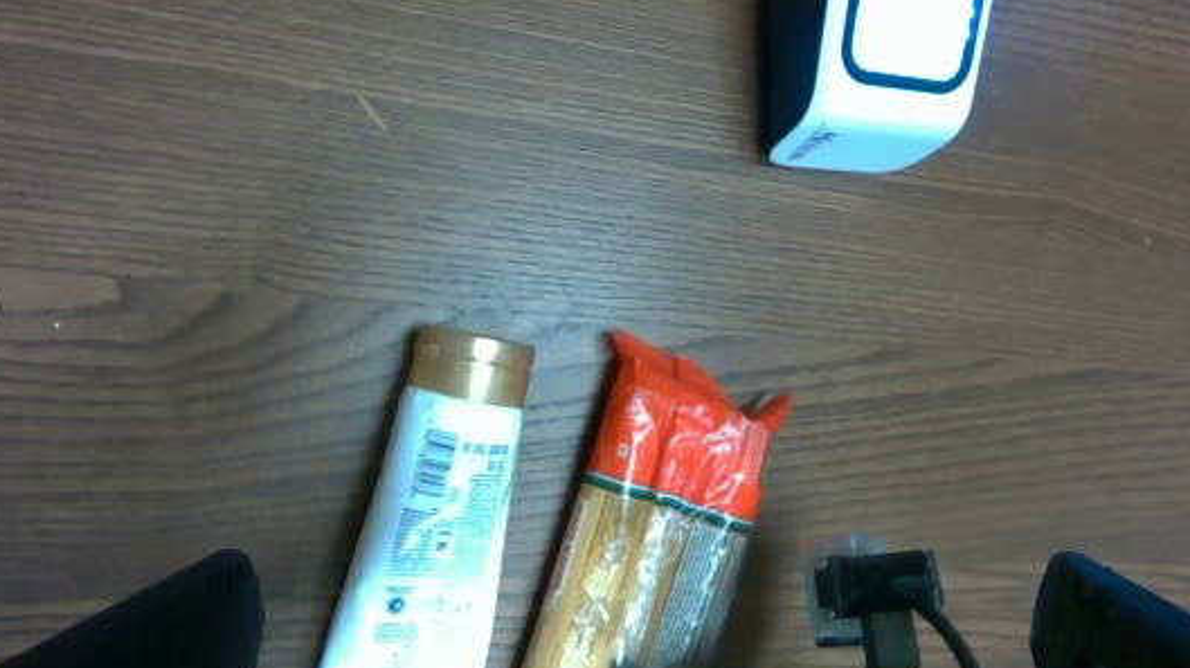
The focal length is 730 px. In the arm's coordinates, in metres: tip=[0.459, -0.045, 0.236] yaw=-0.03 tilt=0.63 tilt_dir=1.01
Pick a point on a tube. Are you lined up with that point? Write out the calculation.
Tube: at (406, 646)
Spot straight below the gripper: (454, 458)
Offset right in the picture ≈ -0.016 m
Offset up in the picture ≈ -0.074 m
Picture right, in the arm's axes = (cos(yaw), sin(yaw)) = (cos(-0.03), sin(-0.03)) = (1.000, -0.030)
Picture up, in the arm's axes = (-sin(yaw), cos(yaw)) = (0.030, 1.000)
Move = offset right · picture right + offset up · picture up = -0.016 · (1.000, -0.030) + (-0.074) · (0.030, 1.000) = (-0.018, -0.074) m
New position = tip + move = (0.459, -0.045) + (-0.018, -0.074) = (0.441, -0.119) m
Distance to move = √((-0.018)² + (-0.074)²) = 0.076 m
Lined up (within 0.02 m)? 0.076 ≥ 0.02, so no
